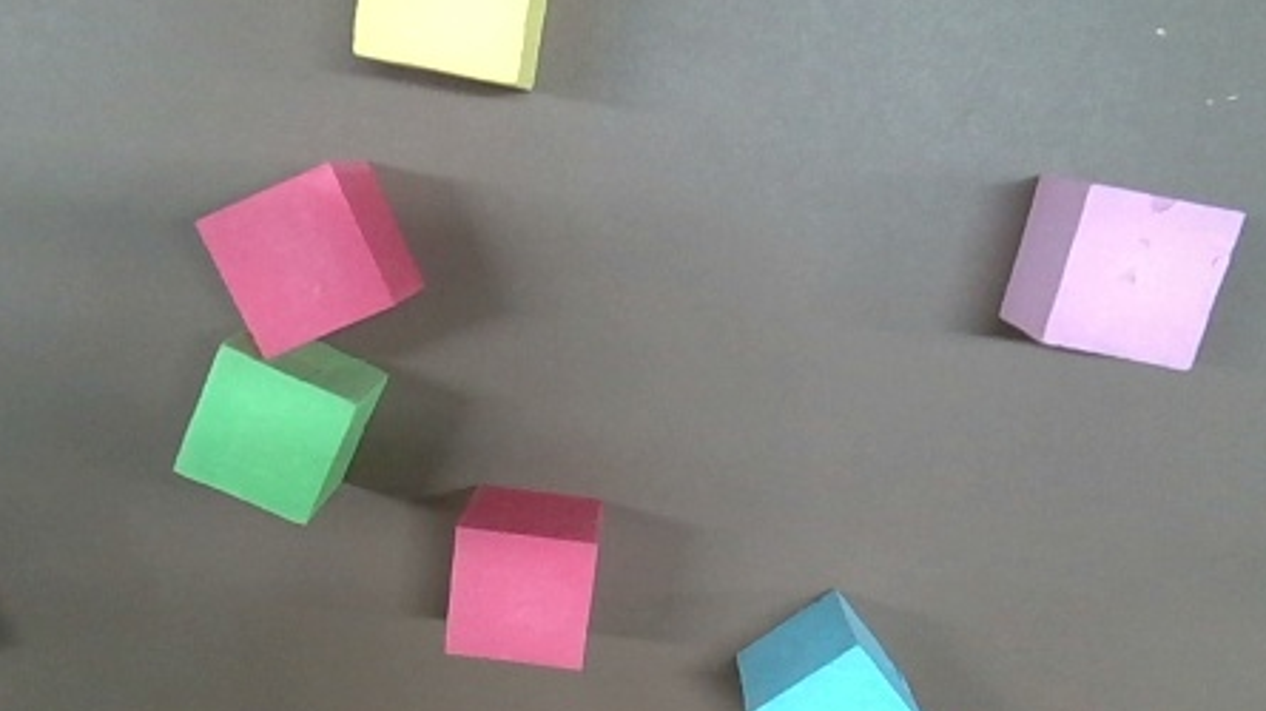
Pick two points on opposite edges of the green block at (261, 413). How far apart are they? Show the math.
Real size ~ 6.5 cm
Edge pixels: (205, 390), (355, 451)
Apparent size = sqrt((355 - 205)**2 + (451 - 390)**2) = 162 px
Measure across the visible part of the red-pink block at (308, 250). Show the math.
Real size ~ 5.9 cm
Edge pixels: (279, 183), (342, 326)
Apparent size = sqrt((342 - 279)**2 + (326 - 183)**2) = 156 px
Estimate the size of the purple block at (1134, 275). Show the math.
Real size ~ 7.7 cm
Edge pixels: (1019, 253), (1217, 292)
Apparent size = sqrt((1217 - 1019)**2 + (292 - 253)**2) = 202 px
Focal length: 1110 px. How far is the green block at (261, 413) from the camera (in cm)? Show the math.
Distance from the camera = focal length * real size / apparent size = 1110 * 6.5 / 162 = 44.5 cm
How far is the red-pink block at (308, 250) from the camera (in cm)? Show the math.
Distance from the camera = focal length * real size / apparent size = 1110 * 5.9 / 156 = 42.0 cm
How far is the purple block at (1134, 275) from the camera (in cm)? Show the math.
Distance from the camera = focal length * real size / apparent size = 1110 * 7.7 / 202 = 42.3 cm
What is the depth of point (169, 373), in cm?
50.5
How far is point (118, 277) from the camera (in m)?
0.493
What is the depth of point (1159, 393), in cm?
48.6
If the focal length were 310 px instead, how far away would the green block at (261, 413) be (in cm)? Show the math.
Distance from the camera = focal length * real size / apparent size = 310 * 6.5 / 162 = 12.4 cm
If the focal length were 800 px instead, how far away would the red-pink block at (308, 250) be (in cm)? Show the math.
Distance from the camera = focal length * real size / apparent size = 800 * 5.9 / 156 = 30.3 cm
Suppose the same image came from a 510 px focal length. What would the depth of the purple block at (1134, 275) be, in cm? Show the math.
Distance from the camera = focal length * real size / apparent size = 510 * 7.7 / 202 = 19.4 cm
